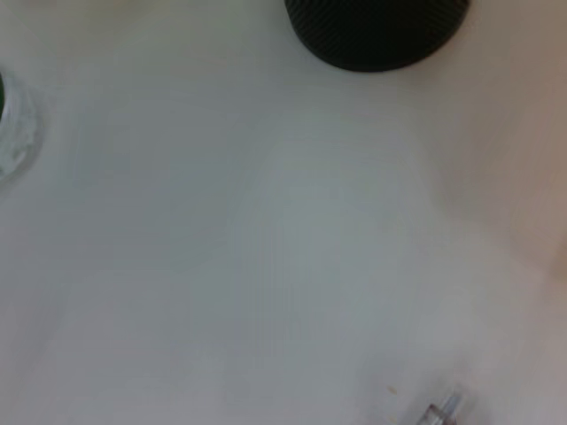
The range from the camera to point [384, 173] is 21.7 centimeters.
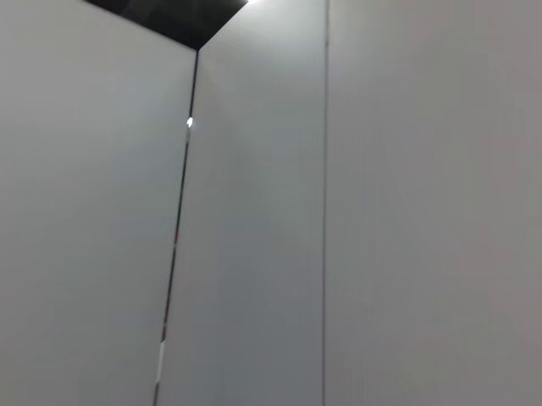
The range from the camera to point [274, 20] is 76.8 centimeters.
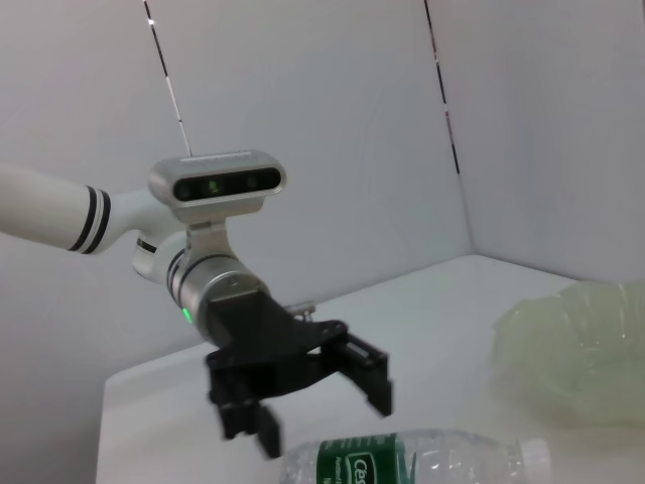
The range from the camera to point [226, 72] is 84.3 centimeters.
